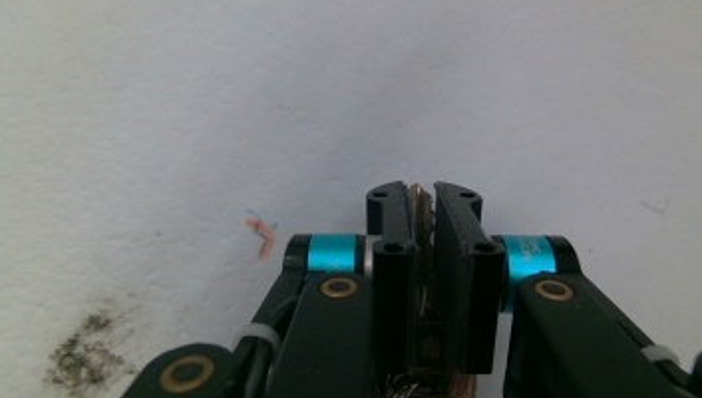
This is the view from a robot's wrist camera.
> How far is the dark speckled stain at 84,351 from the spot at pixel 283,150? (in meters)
~0.075 metres
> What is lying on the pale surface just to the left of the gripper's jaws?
a small orange scrap
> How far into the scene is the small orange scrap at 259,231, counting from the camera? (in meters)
~0.117 metres
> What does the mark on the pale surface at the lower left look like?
dark, speckled smudge
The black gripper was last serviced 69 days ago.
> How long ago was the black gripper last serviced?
69 days ago
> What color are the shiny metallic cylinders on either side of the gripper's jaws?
blue
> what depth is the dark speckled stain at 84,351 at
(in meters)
~0.118 metres
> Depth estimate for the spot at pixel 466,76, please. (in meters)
~0.117 metres
